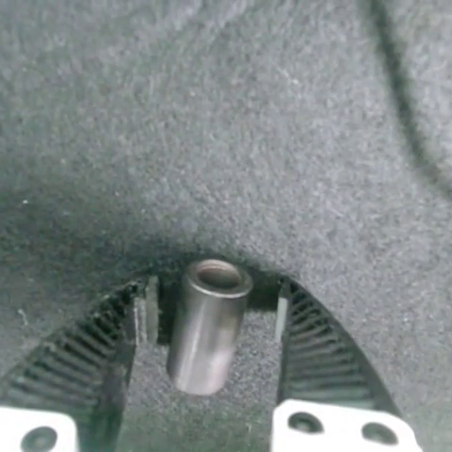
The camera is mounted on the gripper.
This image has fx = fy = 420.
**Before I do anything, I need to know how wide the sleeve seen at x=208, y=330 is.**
Roughly 1.9 centimetres.

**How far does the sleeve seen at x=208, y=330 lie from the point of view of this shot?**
Roughly 12.4 centimetres.

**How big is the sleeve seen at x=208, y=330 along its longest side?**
Roughly 4.5 centimetres.

